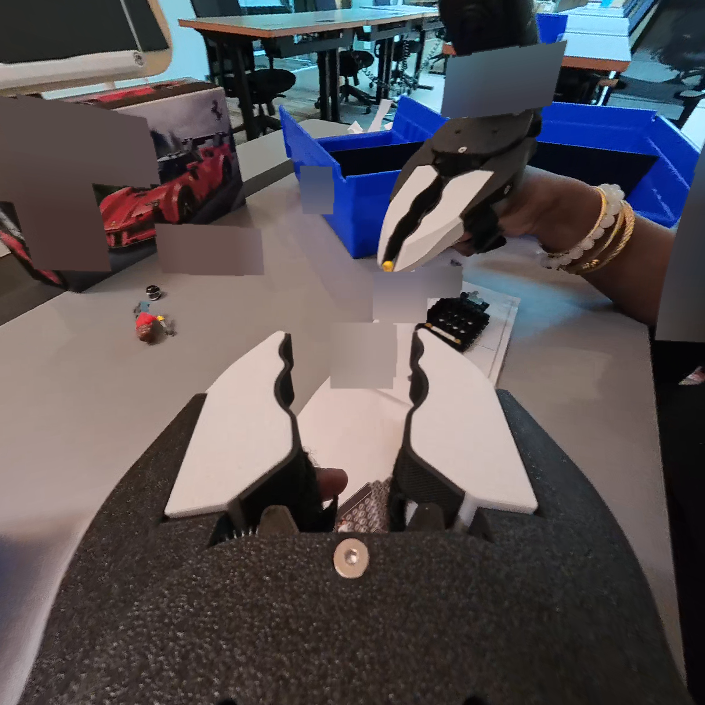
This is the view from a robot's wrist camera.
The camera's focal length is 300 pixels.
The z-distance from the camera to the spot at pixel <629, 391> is 10.1 in.
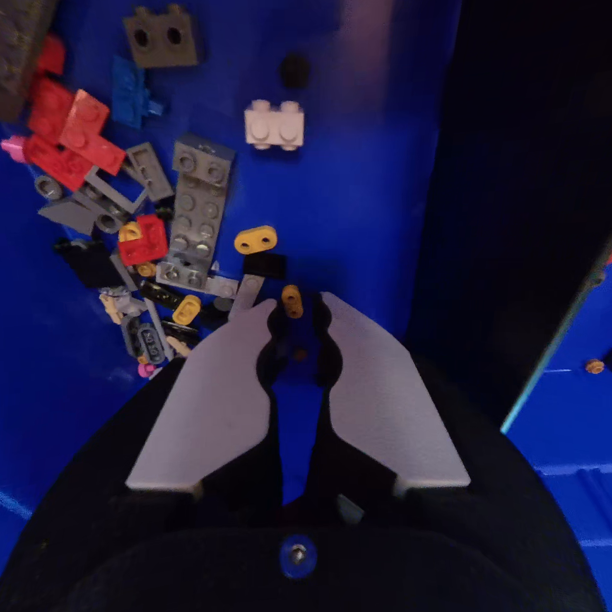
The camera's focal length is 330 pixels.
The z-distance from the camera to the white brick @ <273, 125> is 3.8 in.
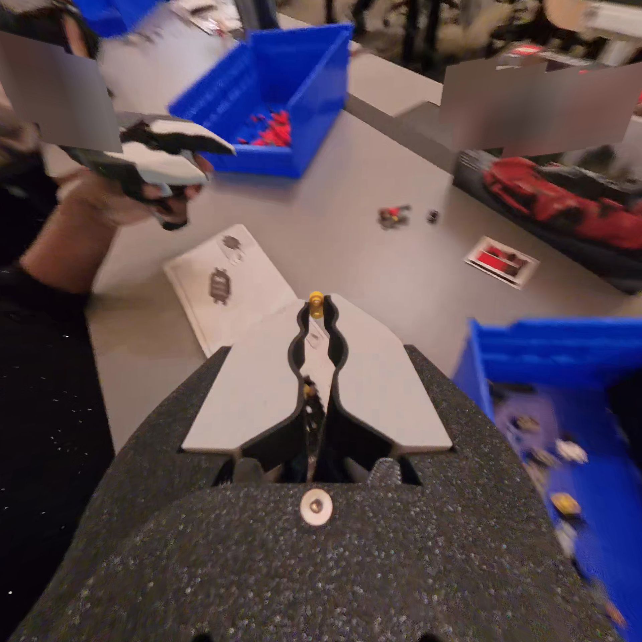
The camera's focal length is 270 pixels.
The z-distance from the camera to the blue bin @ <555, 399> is 9.9 in.
